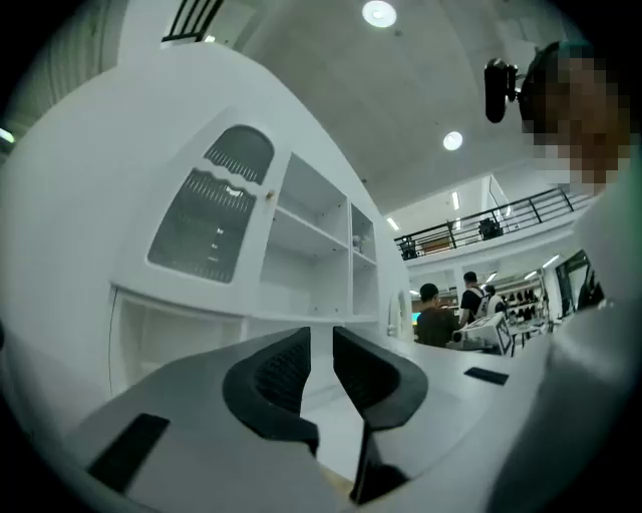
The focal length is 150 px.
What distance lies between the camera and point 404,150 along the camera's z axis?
149.30 inches

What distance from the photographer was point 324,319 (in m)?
0.502

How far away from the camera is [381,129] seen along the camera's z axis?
11.222 feet

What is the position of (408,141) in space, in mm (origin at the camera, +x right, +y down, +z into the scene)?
(2595, -3354, 3512)

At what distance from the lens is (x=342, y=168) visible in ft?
5.102

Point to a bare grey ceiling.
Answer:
(330, 69)

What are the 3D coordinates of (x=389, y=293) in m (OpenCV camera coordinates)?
(0.784, 0.446, 1.623)

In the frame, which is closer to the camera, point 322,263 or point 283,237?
point 283,237

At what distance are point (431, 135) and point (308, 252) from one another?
529.9cm

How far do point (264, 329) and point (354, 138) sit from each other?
5139 mm

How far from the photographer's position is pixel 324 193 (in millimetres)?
810

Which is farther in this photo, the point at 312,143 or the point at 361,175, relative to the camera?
the point at 361,175

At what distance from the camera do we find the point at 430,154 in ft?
11.866

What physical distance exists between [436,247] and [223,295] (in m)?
5.346

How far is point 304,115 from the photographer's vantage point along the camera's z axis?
1296mm

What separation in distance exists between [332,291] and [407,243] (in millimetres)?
4827

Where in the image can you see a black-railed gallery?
[472,224]

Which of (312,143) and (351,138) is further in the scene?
(351,138)

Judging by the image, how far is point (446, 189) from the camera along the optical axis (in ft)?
13.661
